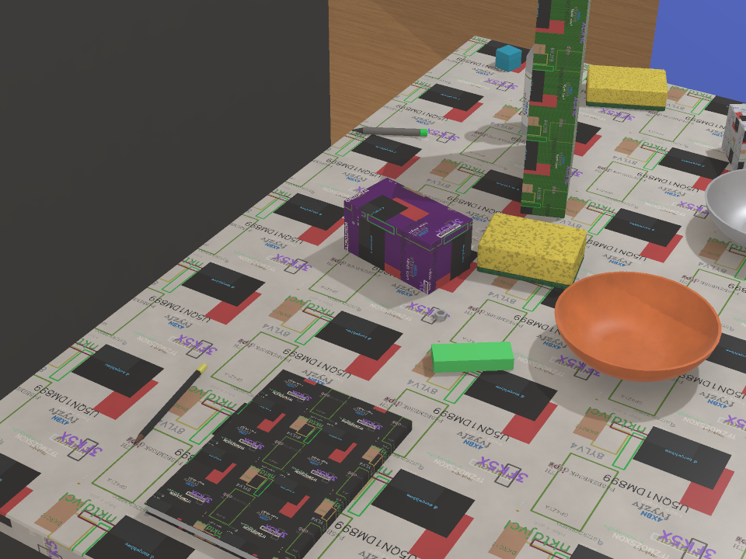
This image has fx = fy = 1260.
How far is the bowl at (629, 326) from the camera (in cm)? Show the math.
Actual size ≈ 17.2 cm
Edges: (557, 326), (720, 326)
Apparent size = 720 - 557 = 163 px
Depth = focal length · actual size / apparent size = 1260 · 17.2 / 163 = 133.0 cm
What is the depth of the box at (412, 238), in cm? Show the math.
Actual size ≈ 16.5 cm
Edges: (344, 204), (469, 266)
Apparent size = √((469 - 344)² + (266 - 204)²) = 140 px
Depth = focal length · actual size / apparent size = 1260 · 16.5 / 140 = 148.5 cm
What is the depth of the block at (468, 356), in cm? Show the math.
Actual size ≈ 8.7 cm
Edges: (431, 358), (513, 355)
Apparent size = √((513 - 431)² + (358 - 355)²) = 82 px
Depth = focal length · actual size / apparent size = 1260 · 8.7 / 82 = 133.7 cm
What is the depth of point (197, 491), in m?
1.176
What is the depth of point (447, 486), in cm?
120.0
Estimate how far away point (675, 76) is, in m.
2.757
